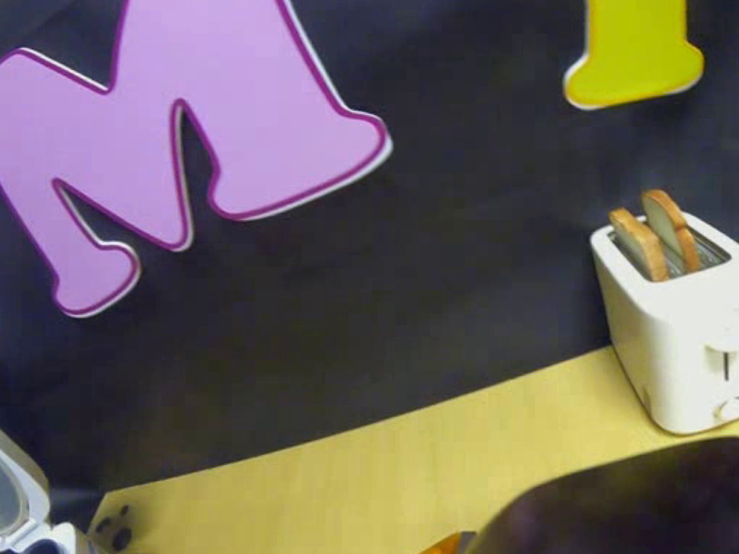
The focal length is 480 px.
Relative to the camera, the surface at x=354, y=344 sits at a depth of 51.3 cm.
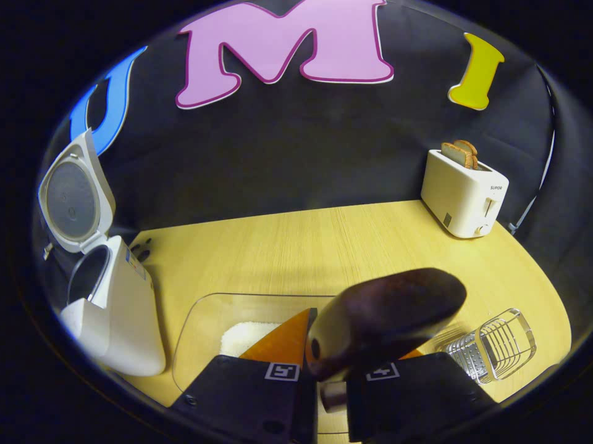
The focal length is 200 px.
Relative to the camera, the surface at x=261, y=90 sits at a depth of 24.7 cm.
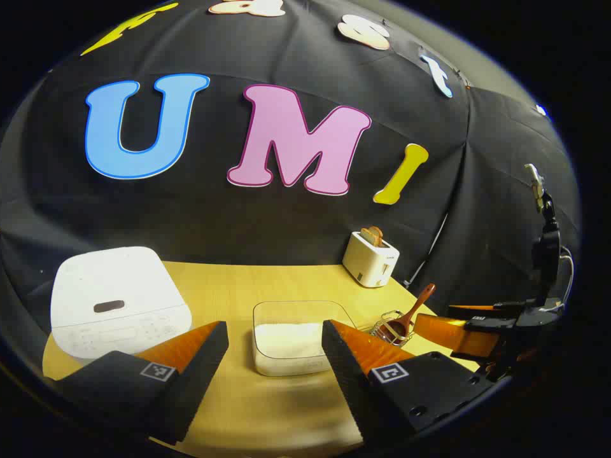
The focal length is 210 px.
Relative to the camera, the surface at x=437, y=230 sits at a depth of 70.5 cm.
